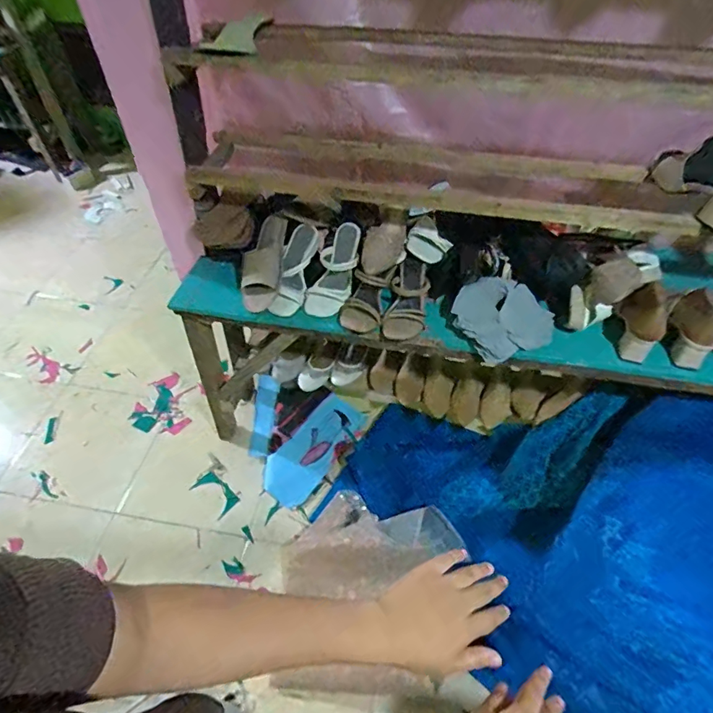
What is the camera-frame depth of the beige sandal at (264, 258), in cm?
102.5
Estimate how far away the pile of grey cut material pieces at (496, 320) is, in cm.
94.4
